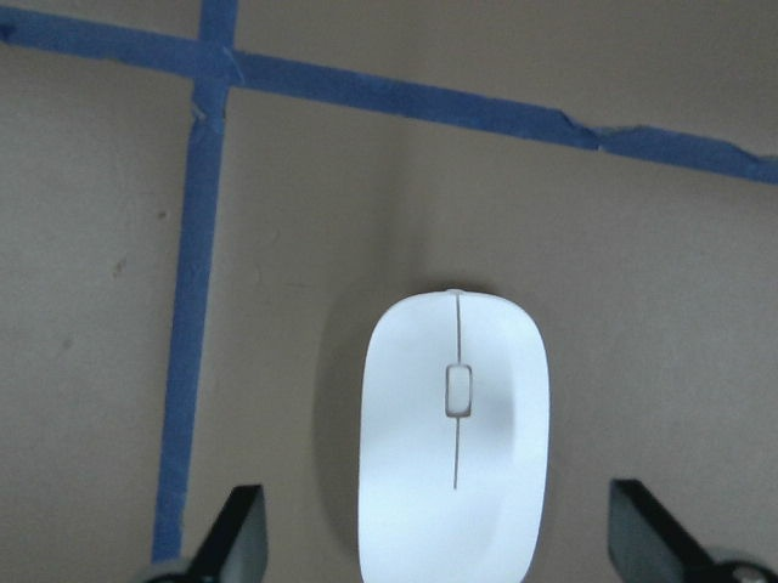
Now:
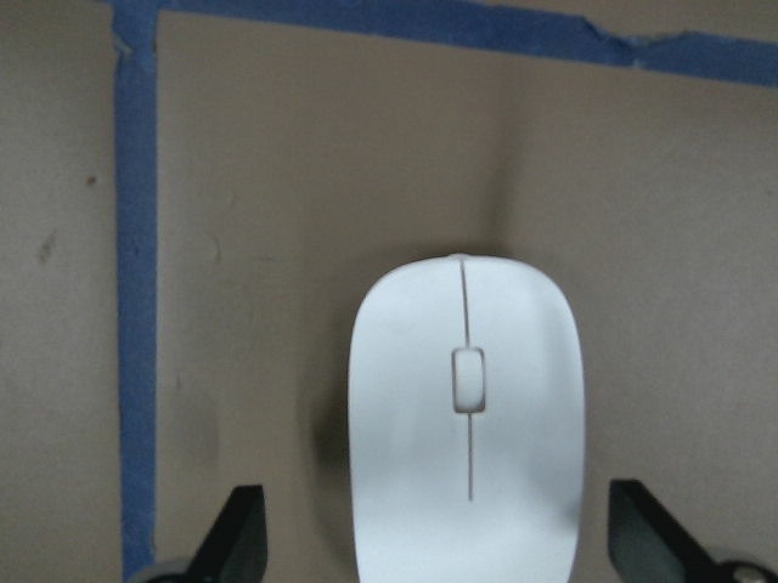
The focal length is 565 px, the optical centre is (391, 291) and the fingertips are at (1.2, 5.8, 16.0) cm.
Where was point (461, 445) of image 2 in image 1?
[450, 443]
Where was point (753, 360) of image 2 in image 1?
[687, 385]
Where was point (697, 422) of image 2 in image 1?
[641, 435]
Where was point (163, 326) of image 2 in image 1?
[209, 335]
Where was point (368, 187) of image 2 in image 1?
[385, 232]
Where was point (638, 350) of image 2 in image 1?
[596, 374]
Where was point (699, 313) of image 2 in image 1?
[645, 346]
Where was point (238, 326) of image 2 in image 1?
[271, 338]
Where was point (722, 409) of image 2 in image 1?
[662, 425]
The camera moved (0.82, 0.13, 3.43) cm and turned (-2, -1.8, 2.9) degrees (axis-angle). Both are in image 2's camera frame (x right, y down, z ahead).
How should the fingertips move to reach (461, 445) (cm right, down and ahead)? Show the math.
In image 1: (450, 443)
Lens distortion: small
Corrected for the turn = (450, 443) rotated by (2, 1.8, -2.9) degrees = (475, 419)
Disparity in y = 419 - 445 = -26 px
Pixels from centre = 419 - 291 = 128 px
Depth = (focal length * move down - pixels from centre * move ahead) / disparity = (565 * 0.13 - 128 * 3.43) / (-26) = (73.45 - 439.04) / (-26) = -365.59 / (-26) = 14.1 cm
Right of the camera = (x - centre x) * depth / focal length = (461 - 391) * 14.1 / 565 = 1.7 cm
Down from the camera = (y - centre y) * depth / focal length = (445 - 291) * 14.1 / 565 = 3.8 cm
Offset = (right, down, depth) - fingertips = (1.7, 3.8, 14.1) - (1.2, 5.8, 16.0) = (0.5, -2.0, -1.9) cm
Between the fingers? no
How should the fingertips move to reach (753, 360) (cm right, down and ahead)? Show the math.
In image 1: (687, 385)
Lens distortion: small
Corrected for the turn = (687, 385) rotated by (2, 1.8, -2.9) degrees = (712, 351)
Disparity in x = 712 - 753 = -41 px
Pixels from centre = 712 - 391 = 321 px
Depth = (focal length * move right - pixels from centre * move ahead) / disparity = (565 * 0.82 - 321 * 3.43) / (-41) = (463.3 - 1101.03) / (-41) = -637.73 / (-41) = 15.6 cm
Right of the camera = (x - centre x) * depth / focal length = (753 - 391) * 15.6 / 565 = 10.0 cm
Down from the camera = (y - centre y) * depth / focal length = (360 - 291) * 15.6 / 565 = 1.9 cm
Offset = (right, down, depth) - fingertips = (10.0, 1.9, 15.6) - (1.2, 5.8, 16.0) = (8.8, -3.9, -0.4) cm
Between the fingers? no
